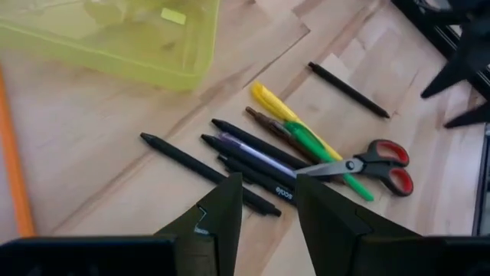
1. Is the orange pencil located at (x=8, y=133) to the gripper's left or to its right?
left
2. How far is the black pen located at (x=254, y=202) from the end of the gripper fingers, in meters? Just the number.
0.127
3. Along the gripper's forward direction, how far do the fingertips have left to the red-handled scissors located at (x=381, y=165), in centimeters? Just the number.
17.8
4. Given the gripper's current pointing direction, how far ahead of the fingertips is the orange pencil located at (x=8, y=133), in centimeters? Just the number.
7.1
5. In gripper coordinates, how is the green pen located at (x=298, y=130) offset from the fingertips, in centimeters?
right by 4.7 / down by 2.9 / forward by 16.8
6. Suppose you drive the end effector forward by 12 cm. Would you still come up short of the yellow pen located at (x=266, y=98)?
yep
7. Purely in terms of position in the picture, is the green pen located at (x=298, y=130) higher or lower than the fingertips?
higher
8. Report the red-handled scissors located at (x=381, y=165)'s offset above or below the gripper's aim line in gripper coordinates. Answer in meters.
down by 0.077
